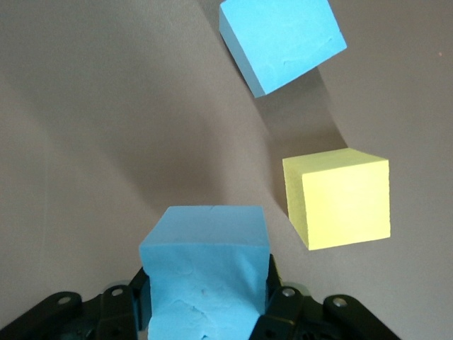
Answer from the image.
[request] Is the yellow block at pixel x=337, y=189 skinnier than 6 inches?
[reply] Yep
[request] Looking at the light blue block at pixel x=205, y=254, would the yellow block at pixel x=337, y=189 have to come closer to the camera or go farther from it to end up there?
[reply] Closer
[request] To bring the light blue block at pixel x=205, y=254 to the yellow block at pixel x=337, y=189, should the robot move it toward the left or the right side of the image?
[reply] Right
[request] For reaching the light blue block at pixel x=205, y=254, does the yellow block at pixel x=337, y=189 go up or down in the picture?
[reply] Down
